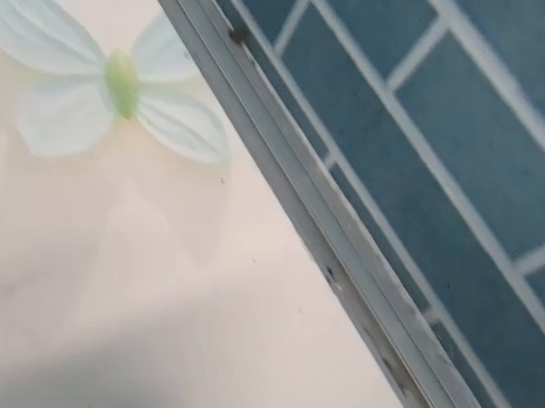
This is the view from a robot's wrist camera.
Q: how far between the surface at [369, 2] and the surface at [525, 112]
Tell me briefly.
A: My estimate is 82 mm.
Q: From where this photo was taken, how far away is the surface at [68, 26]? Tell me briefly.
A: About 226 mm from the camera.
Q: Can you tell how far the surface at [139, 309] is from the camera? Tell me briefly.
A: Maybe 177 mm.
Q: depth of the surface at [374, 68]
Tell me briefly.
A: It's 284 mm away.
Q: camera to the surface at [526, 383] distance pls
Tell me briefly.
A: It's roughly 265 mm from the lens.
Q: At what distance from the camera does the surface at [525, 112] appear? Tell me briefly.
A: About 243 mm from the camera.
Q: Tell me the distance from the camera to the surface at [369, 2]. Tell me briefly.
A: Estimated at 280 mm.
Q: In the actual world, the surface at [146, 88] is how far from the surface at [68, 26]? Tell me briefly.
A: About 41 mm.
